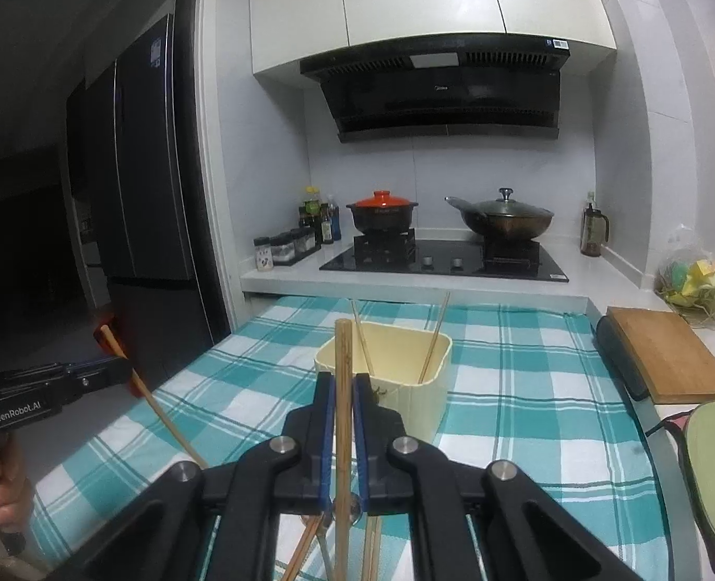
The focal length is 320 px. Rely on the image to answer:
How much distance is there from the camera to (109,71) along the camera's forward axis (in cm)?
84.9

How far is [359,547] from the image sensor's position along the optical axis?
0.257 m

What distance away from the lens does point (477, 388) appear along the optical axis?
0.493 metres

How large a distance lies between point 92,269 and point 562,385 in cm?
293.3

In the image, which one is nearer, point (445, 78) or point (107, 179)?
point (445, 78)

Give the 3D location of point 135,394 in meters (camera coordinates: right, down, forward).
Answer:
(-1.401, 0.658, 1.601)

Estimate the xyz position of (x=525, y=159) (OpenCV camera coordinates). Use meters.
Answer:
(0.674, -0.518, 1.076)

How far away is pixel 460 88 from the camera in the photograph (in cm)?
91.9

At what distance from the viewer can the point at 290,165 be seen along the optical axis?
1244 millimetres

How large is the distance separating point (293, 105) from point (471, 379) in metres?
1.273

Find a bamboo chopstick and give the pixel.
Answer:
[343, 431]

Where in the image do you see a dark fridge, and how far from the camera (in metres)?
(149, 196), 0.978 metres

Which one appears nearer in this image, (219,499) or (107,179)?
(219,499)

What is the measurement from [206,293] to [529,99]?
1313 mm

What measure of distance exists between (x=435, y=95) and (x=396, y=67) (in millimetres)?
171

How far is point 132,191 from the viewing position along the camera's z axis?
1.011 m

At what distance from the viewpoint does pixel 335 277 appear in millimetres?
924

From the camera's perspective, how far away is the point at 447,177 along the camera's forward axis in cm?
121.8

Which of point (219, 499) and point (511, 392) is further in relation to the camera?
point (511, 392)
